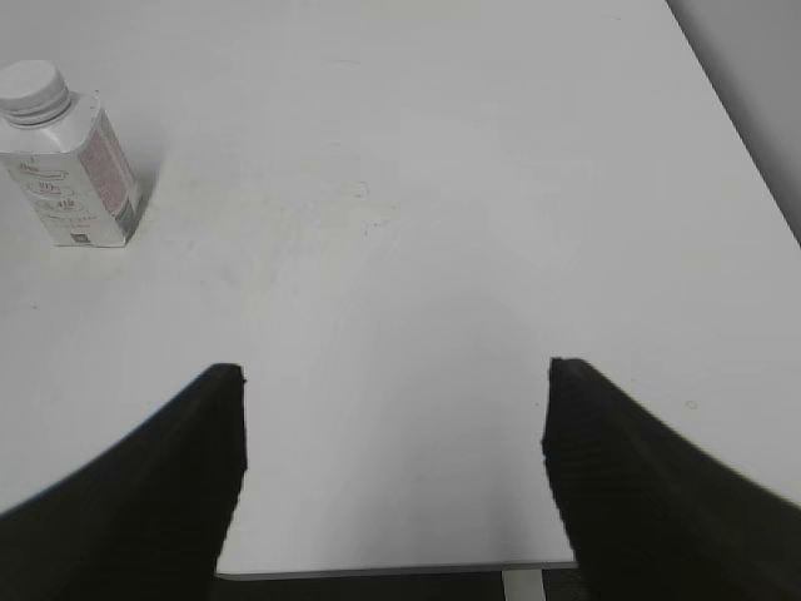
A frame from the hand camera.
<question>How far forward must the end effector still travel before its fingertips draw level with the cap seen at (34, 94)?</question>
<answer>Something like 0.273 metres.</answer>
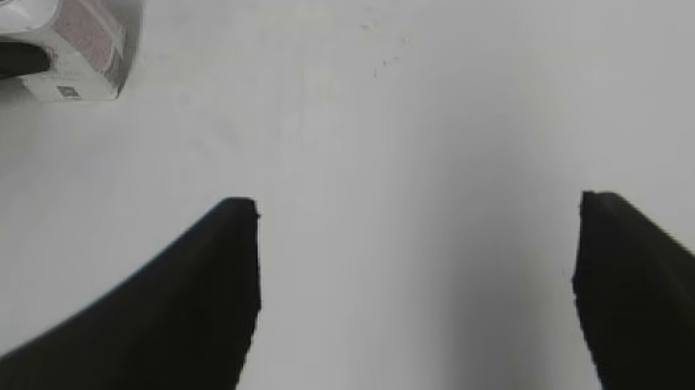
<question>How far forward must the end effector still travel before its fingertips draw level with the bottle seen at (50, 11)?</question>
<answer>Something like 0.252 metres.</answer>
